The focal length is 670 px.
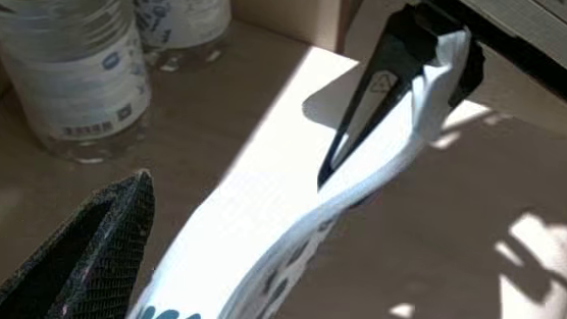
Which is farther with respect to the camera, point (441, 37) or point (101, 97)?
point (101, 97)

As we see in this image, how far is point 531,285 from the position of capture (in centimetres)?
34.4

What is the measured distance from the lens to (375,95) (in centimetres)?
24.7

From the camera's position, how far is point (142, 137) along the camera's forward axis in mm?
394

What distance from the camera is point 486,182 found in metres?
0.384

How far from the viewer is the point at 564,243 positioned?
365 millimetres

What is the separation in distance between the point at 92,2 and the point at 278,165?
12.8 cm

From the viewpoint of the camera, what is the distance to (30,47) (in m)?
0.326

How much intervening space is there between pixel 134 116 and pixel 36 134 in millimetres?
54

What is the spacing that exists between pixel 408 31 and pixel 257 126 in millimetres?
180

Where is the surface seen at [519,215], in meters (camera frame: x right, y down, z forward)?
(0.137, 0.032, 0.371)

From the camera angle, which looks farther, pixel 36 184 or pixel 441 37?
pixel 36 184

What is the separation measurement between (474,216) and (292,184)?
10.5 centimetres

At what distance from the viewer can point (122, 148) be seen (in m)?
0.386

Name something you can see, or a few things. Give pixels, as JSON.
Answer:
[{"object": "bag", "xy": [227, 274]}]

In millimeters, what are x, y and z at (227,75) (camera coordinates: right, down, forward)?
(-33, -51, 428)

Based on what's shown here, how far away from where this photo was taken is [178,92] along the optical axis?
1.375 feet
